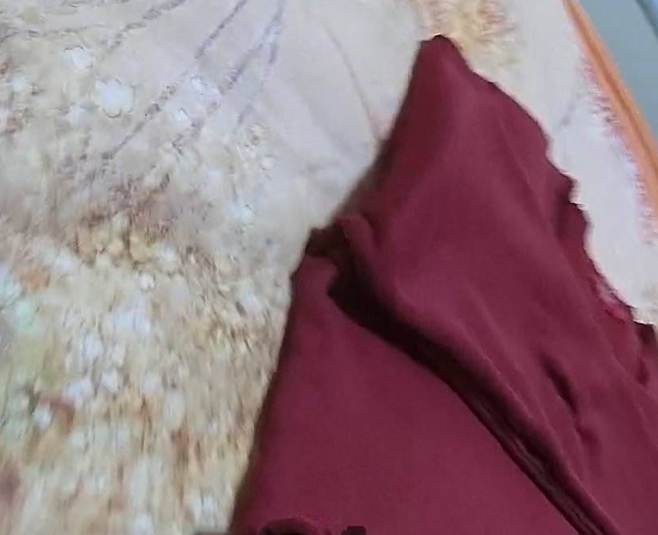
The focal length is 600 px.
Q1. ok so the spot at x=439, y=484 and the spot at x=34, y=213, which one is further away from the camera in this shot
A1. the spot at x=439, y=484

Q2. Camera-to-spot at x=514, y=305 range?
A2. about 32.3 cm

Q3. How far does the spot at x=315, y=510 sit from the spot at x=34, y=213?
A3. about 13.6 cm

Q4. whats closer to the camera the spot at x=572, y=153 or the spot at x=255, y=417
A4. the spot at x=255, y=417

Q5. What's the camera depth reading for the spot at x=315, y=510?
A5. about 19.7 cm

